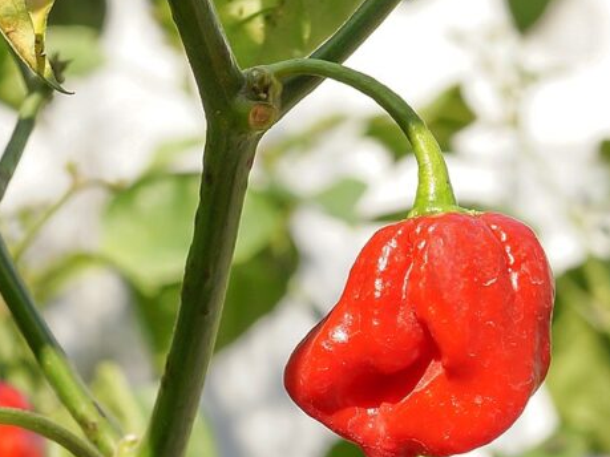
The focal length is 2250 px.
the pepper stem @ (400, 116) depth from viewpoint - 344 mm.
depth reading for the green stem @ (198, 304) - 342 mm.
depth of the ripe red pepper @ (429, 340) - 357 mm.
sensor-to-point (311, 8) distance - 382 mm.
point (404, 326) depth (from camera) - 357 mm.
